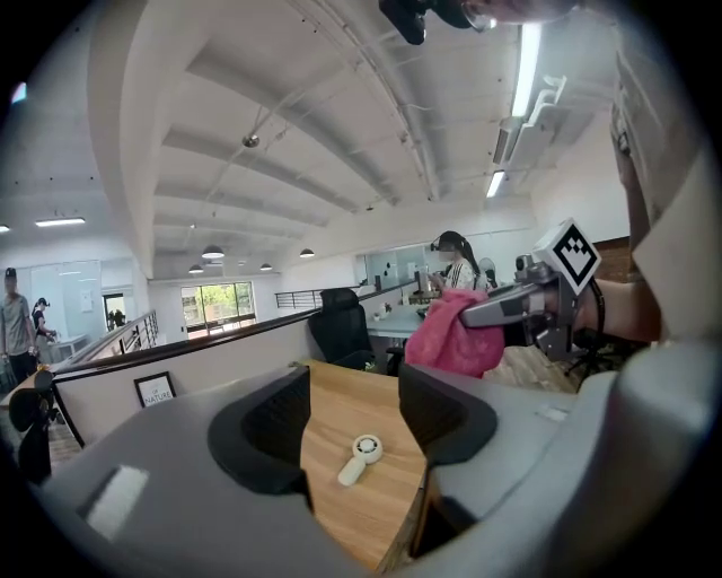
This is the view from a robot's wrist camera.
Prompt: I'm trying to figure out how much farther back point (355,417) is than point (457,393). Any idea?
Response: by 0.4 metres

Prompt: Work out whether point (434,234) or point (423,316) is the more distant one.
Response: Point (434,234) lies farther out.

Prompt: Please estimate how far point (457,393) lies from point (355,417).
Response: Straight line: 0.6 metres.

